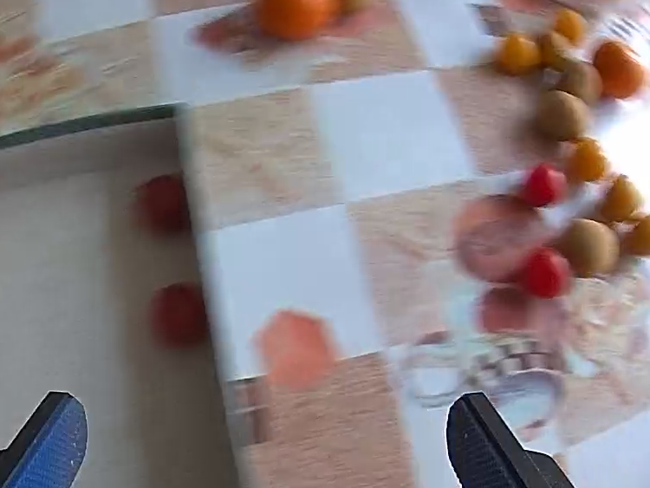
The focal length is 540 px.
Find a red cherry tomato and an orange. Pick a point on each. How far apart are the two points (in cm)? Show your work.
Red cherry tomato: pixel (177, 305), depth ≈ 19.4 cm
Orange: pixel (297, 3), depth ≈ 23.2 cm
Difference in the image plane ≈ 14.4 cm
Depth difference = 23.2 − 19.4 = 3.8 cm
Straight-line distance = √(difference in the image plane² + depth difference²) = √(14.4² + 3.8²) = 14.9 cm
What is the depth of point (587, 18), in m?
0.273
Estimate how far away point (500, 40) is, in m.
0.262
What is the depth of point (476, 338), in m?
0.208
